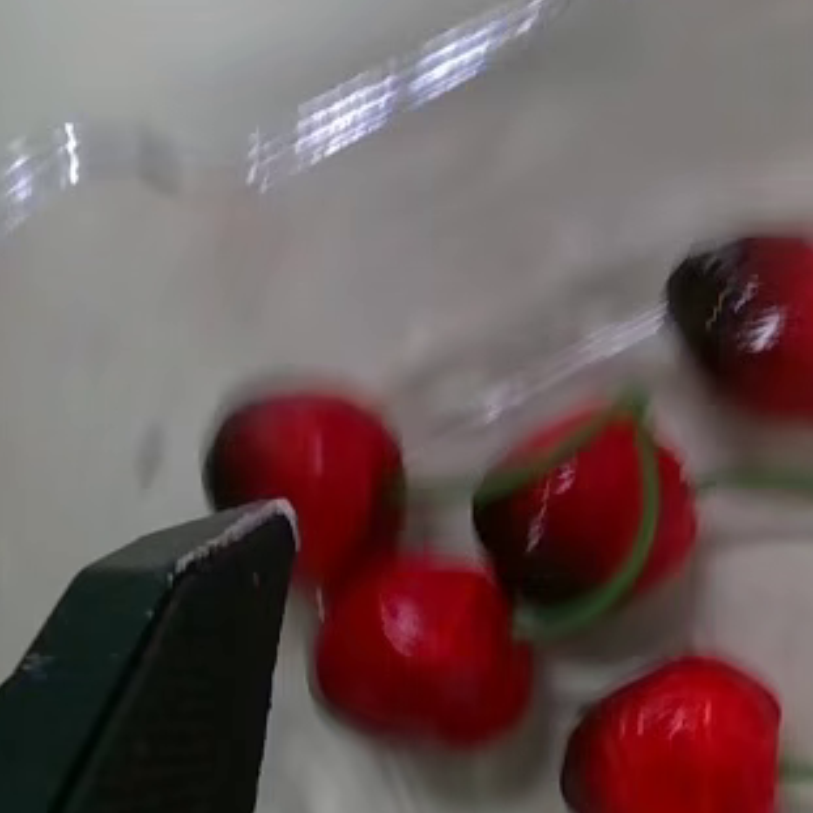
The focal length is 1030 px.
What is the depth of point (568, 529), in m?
0.14
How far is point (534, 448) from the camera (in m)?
0.15
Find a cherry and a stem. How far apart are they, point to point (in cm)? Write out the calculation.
Cherry: at (424, 657), depth ≈ 13.8 cm
Stem: at (796, 772), depth ≈ 15.0 cm
Offset in the image plane ≈ 5.7 cm
Depth offset = 15.0 - 13.8 = 1.2 cm
Distance = √(offset in the image plane² + depth offset²) = √(5.7² + 1.2²) = 5.8 cm
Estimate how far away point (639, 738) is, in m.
0.14
